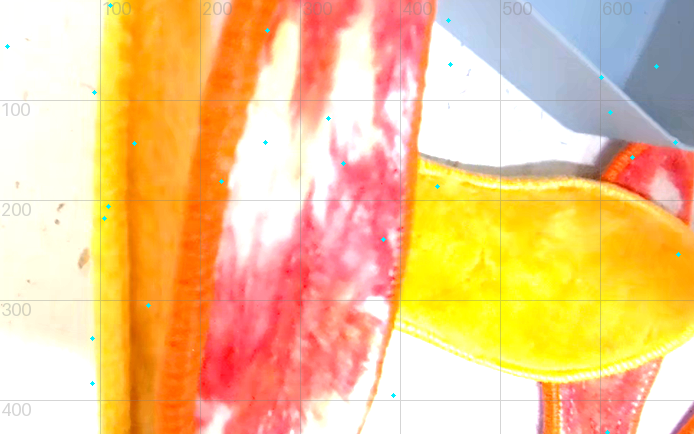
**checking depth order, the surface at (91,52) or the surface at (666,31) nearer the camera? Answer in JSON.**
{"result": "surface at (91,52)"}

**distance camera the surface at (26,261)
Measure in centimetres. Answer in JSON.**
{"result_cm": 12.5}

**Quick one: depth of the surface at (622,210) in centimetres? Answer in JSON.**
{"result_cm": 23.6}

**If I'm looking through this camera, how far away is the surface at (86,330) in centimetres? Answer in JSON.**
{"result_cm": 13.7}

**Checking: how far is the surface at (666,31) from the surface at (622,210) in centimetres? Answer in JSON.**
{"result_cm": 6.8}

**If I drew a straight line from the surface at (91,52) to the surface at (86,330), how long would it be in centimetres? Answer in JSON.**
{"result_cm": 8.0}

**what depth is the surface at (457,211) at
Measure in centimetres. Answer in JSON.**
{"result_cm": 20.0}

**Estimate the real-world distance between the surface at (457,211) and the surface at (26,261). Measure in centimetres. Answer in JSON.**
{"result_cm": 15.4}

